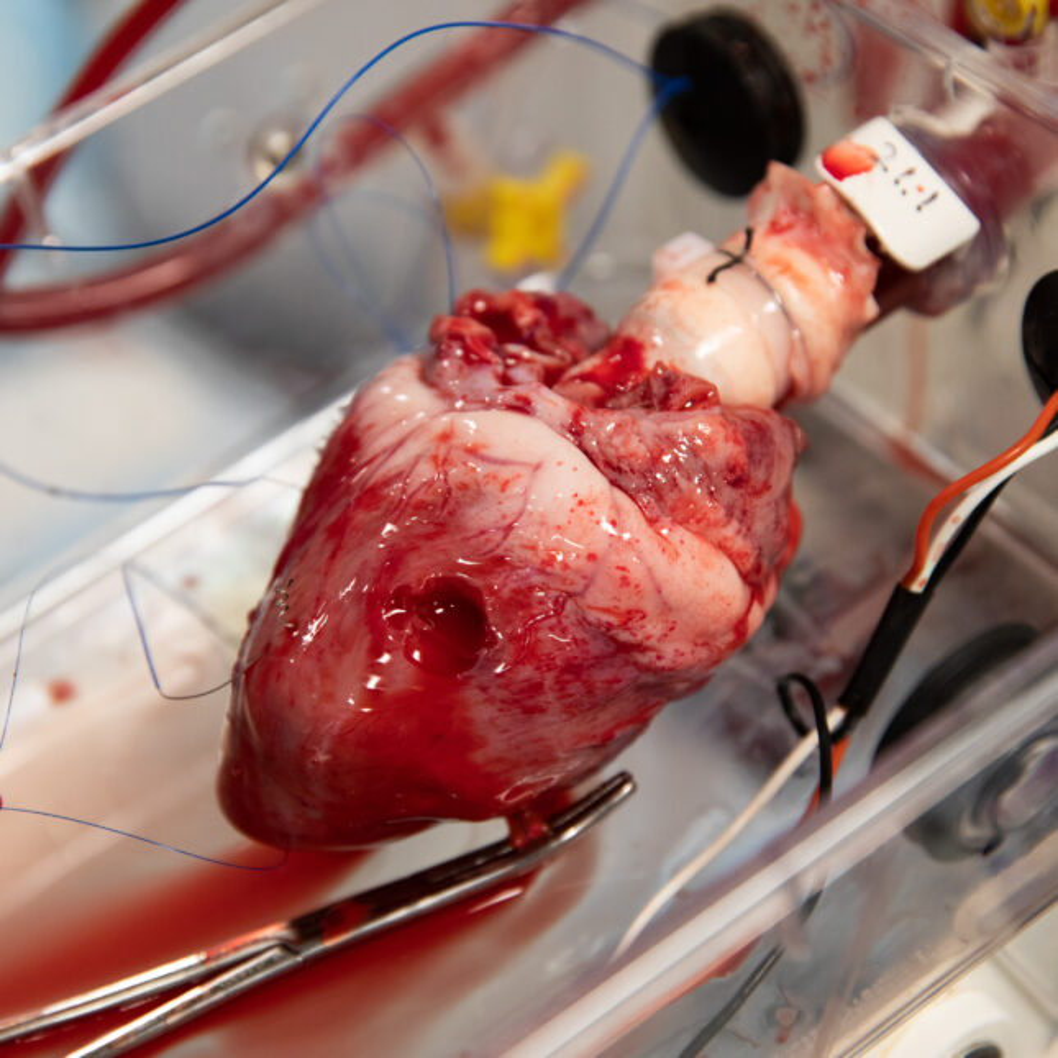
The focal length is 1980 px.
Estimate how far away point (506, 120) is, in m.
0.582
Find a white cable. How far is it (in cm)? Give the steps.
Location: (730, 830)
Opposite edges: (612, 955), (842, 709)
Apparent size = sqrt((842 - 612)^2 + (955 - 709)^2) = 337 px
Physical size ≈ 7.2 cm
Depth = focal length * physical size / apparent size = 1980 * 7.2 / 337 = 42.3 cm
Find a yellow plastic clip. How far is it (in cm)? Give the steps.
Location: (532, 214)
Opposite edges: (496, 268), (574, 151)
Apparent size = sqrt((574 - 496)^2 + (268 - 151)^2) = 141 px
Physical size ≈ 4.2 cm
Depth = focal length * physical size / apparent size = 1980 * 4.2 / 141 = 59.0 cm
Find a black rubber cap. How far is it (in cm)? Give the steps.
Location: (729, 100)
Opposite edges: (701, 15), (757, 182)
Apparent size = sqrt((757 - 701)^2 + (182 - 15)^2) = 176 px
Physical size ≈ 4.5 cm
Depth = focal length * physical size / apparent size = 1980 * 4.5 / 176 = 50.6 cm
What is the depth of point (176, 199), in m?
0.590
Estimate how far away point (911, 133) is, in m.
0.435
